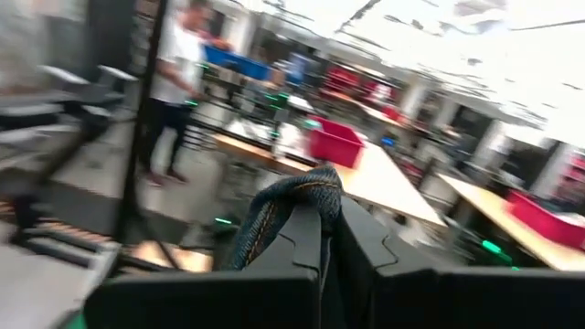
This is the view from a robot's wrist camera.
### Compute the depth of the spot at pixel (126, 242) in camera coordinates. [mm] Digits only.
722

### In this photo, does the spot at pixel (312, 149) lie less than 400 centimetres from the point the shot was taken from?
Yes

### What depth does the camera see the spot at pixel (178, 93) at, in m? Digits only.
2.27

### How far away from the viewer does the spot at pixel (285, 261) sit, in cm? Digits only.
6

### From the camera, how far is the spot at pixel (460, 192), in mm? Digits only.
3002

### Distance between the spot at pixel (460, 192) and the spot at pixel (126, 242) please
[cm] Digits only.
310

